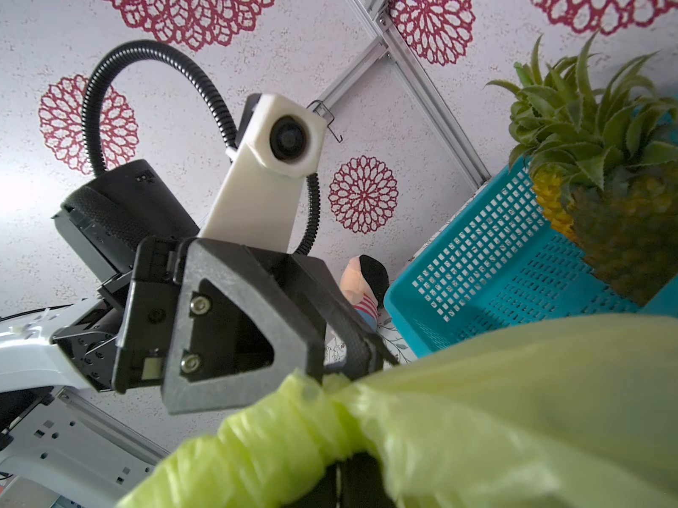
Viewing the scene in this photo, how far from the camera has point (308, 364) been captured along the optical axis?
0.284 feet

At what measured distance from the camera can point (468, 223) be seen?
16.39 inches

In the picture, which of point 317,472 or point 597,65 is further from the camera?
point 597,65

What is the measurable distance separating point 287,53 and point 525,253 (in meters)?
0.56

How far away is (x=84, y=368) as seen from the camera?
207 millimetres

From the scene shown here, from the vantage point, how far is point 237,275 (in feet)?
0.34

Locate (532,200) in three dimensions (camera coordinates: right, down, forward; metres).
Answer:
(0.285, -0.073, 0.417)

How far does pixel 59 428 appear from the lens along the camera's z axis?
33.6cm

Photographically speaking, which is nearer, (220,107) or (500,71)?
(220,107)

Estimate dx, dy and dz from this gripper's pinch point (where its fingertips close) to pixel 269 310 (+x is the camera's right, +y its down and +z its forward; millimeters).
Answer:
(-24, -31, 0)

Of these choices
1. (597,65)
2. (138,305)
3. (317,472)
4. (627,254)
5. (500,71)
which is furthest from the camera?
(500,71)

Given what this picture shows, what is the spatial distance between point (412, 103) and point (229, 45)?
397mm

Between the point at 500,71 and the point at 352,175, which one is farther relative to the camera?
the point at 352,175

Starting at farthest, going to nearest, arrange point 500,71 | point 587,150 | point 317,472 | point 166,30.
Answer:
point 166,30, point 500,71, point 587,150, point 317,472

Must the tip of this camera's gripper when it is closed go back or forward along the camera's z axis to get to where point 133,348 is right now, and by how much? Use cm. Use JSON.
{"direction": "forward", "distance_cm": 3.4}

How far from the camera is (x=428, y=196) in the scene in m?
0.70

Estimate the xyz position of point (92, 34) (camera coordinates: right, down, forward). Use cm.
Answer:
(-45.3, -37.6, 51.4)

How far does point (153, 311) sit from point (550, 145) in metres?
0.30

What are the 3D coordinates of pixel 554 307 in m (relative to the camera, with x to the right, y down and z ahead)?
(0.259, 0.060, 0.342)

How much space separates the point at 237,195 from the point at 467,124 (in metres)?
0.63

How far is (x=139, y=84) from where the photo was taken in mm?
545

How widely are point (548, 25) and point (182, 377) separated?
51.8 centimetres

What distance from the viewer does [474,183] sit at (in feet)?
2.31

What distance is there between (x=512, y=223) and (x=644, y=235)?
0.656 ft

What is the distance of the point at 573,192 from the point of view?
24.2cm

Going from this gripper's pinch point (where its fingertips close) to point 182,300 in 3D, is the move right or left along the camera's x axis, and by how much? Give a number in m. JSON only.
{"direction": "left", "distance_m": 0.065}

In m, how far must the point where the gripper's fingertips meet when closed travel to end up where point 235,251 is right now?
0.07
